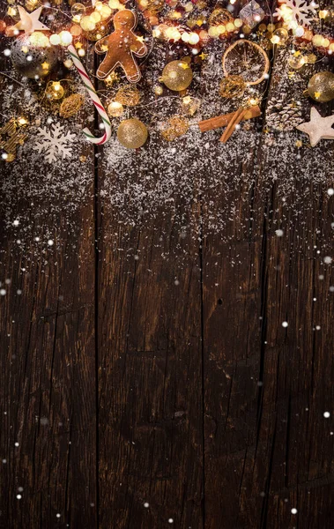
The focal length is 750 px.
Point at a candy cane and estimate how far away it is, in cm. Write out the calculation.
Position in the image: (93, 99)
Opposite edges: (70, 44), (105, 142)
Apparent size = √((105 - 70)² + (142 - 44)²) = 104 px
Real size ≈ 13.0 cm
Distance = focal length × real size / apparent size = 750 × 13.0 / 104 = 93.8 cm
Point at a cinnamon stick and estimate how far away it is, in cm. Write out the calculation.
Position in the image: (226, 119)
Opposite edges: (198, 126), (260, 110)
Apparent size = √((260 - 198)² + (126 - 110)²) = 64 px
Real size ≈ 8.1 cm
Distance = focal length × real size / apparent size = 750 × 8.1 / 64 = 94.9 cm
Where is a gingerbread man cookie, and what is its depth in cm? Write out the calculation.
Position in the image: (122, 48)
Opposite edges: (127, 9), (128, 80)
Apparent size = √((128 - 127)² + (80 - 9)²) = 71 px
Real size ≈ 8.8 cm
Distance = focal length × real size / apparent size = 750 × 8.8 / 71 = 93.0 cm
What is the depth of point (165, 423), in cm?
98.3
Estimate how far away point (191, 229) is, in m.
0.97
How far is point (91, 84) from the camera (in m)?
0.94
